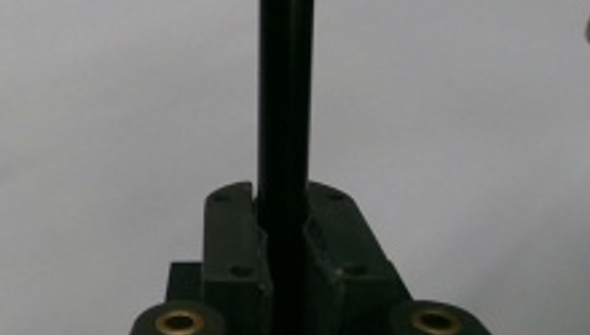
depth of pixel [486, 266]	8.6 inches.
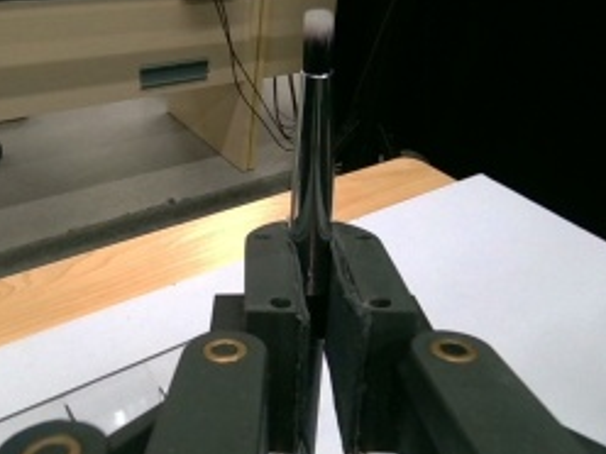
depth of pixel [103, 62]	52.2 inches.
